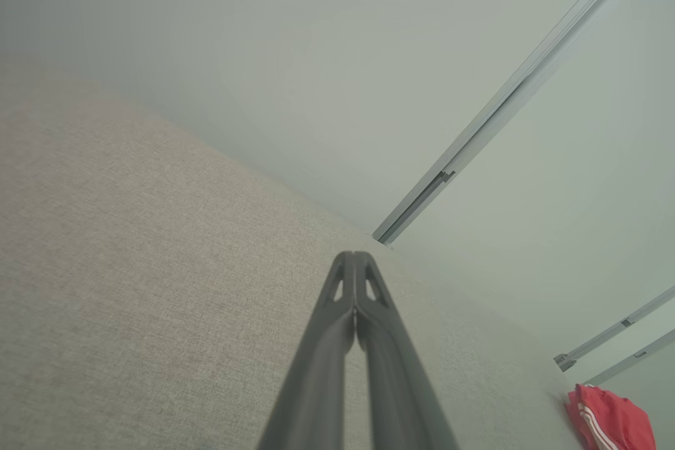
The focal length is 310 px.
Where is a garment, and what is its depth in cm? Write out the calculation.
Pixel: (609, 419)
Edge pixels: (569, 416), (647, 416)
Size in pixels = 647 - 569 = 78 px
Actual size ≈ 11.9 cm
Distance from the camera = focal length · actual size / size in pixels = 310 · 11.9 / 78 = 47.3 cm
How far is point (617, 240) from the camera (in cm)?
93.9
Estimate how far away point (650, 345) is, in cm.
101.4
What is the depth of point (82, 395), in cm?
14.3
